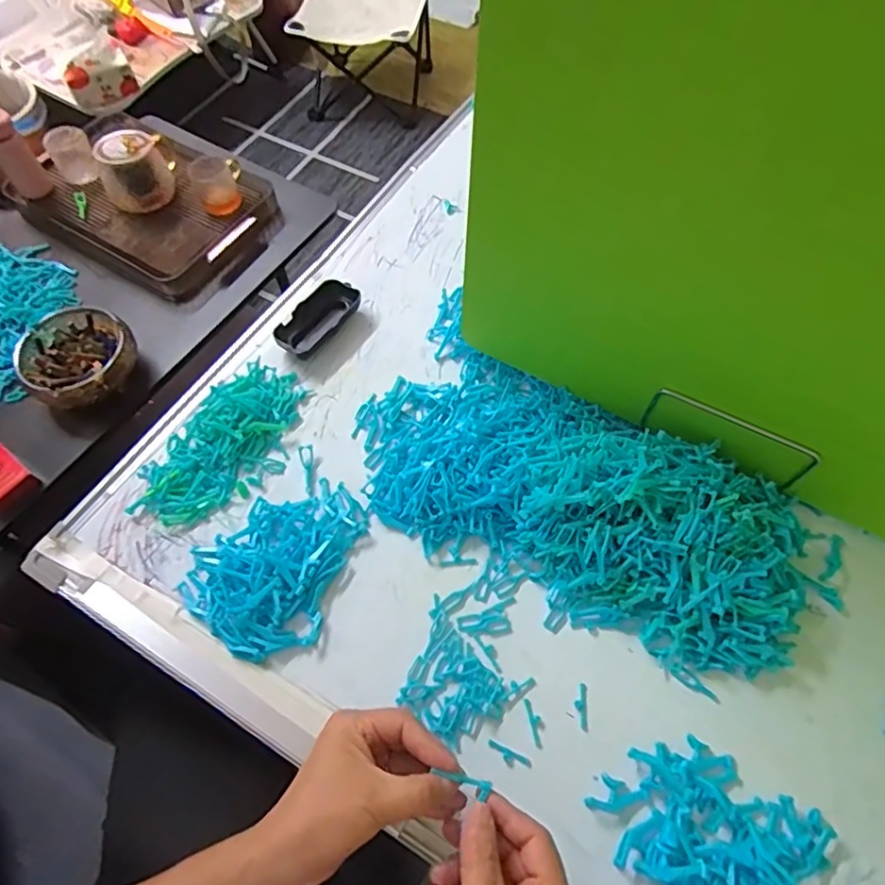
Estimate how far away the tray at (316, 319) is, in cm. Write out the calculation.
Edges: (285, 350), (350, 285)
Physical size: about 10.6 cm
Size in the image = sqrt((350 - 285)^2 + (350 - 285)^2) = 92 px
Focal length: about 590 px
Distance = focal length * physical size / size in the image = 590 * 10.6 / 92 = 68.0 cm
